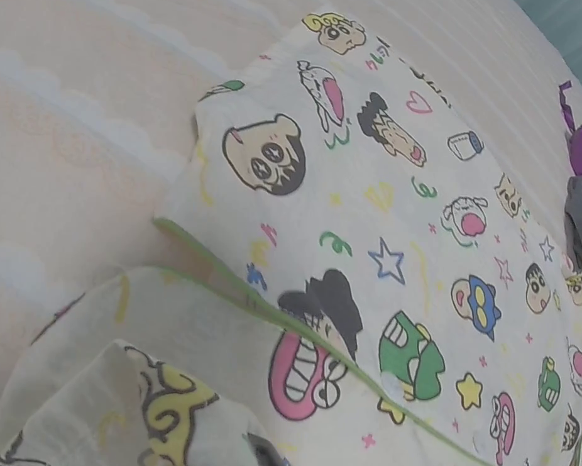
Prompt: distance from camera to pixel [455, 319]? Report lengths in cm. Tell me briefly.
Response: The distance from the camera to pixel [455, 319] is 19.2cm.

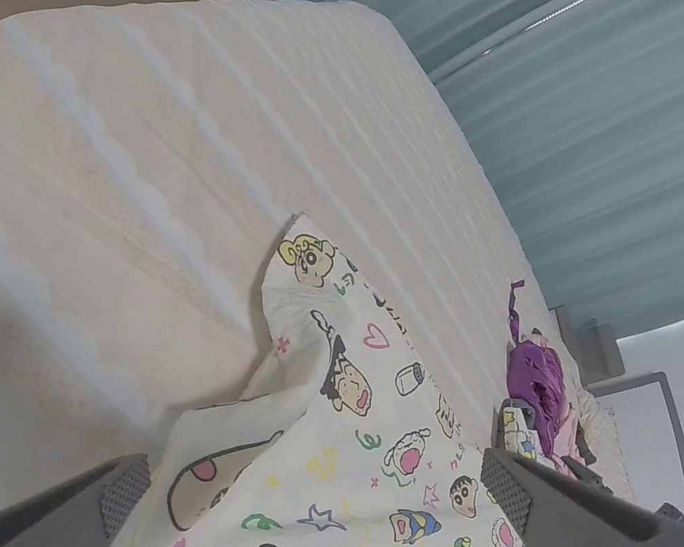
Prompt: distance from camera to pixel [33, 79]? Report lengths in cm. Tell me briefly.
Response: The distance from the camera to pixel [33, 79] is 12.8cm.

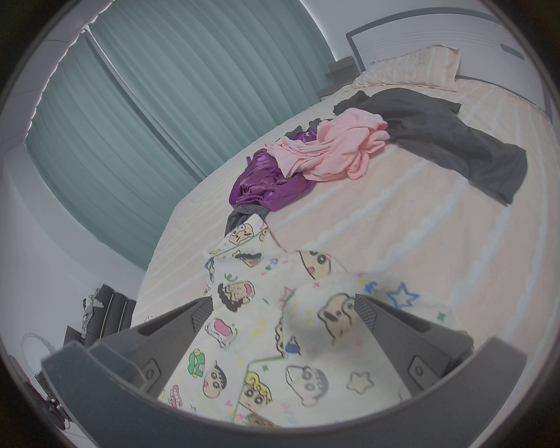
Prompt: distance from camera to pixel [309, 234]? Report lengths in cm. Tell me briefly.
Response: The distance from the camera to pixel [309, 234] is 22.3cm.

